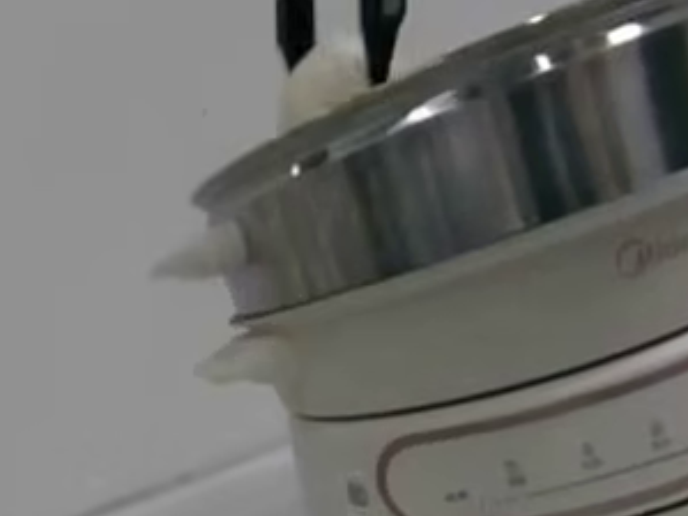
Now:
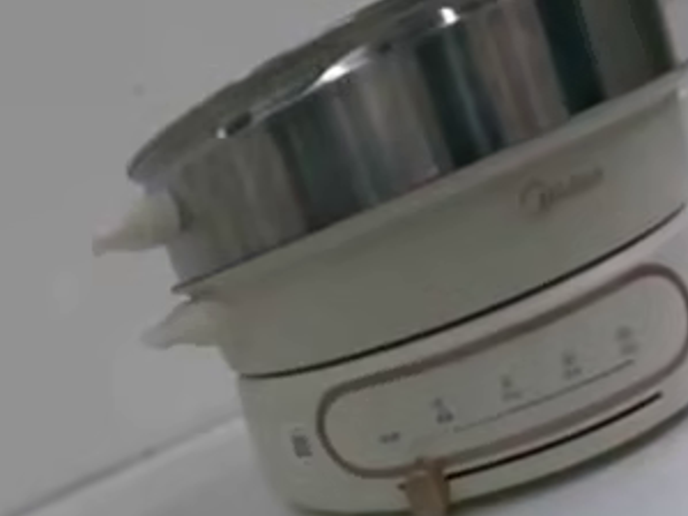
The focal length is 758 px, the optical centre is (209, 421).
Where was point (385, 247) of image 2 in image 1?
[463, 298]
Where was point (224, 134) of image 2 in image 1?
[298, 171]
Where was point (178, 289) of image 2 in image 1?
[237, 321]
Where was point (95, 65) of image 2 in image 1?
[160, 91]
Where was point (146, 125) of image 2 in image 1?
[207, 153]
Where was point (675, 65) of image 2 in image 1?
out of view
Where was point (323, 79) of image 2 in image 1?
[406, 121]
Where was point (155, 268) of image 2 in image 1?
[216, 293]
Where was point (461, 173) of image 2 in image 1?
[550, 227]
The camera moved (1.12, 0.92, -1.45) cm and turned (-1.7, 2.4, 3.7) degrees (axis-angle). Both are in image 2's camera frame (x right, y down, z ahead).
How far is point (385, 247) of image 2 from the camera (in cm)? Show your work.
Match in image 1: (463, 298)
Lens distortion: small
With the camera's turn undone = (463, 298) rotated by (1.7, -2.4, -3.7) degrees = (420, 262)
Shift in x = 420 − 385 = 35 px
Pixels from centre = 420 − 209 = 211 px
Depth = (focal length × move right − pixels from centre × move ahead) ÷ shift = (758 × 1.12 − 211 × (-1.45)) ÷ 35 = (848.96 − (-305.95)) ÷ 35 = 1154.91 ÷ 35 = 33.0 cm
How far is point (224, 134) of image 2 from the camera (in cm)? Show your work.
Match in image 1: (298, 171)
Lens distortion: small
With the camera's turn undone = (298, 171) rotated by (1.7, -2.4, -3.7) degrees = (250, 143)
Shift in x = 250 − 224 = 26 px
Pixels from centre = 250 − 209 = 41 px
Depth = (focal length × move right − pixels from centre × move ahead) ÷ shift = (758 × 1.12 − 41 × (-1.45)) ÷ 26 = (848.96 − (-59.45)) ÷ 26 = 908.41 ÷ 26 = 34.9 cm
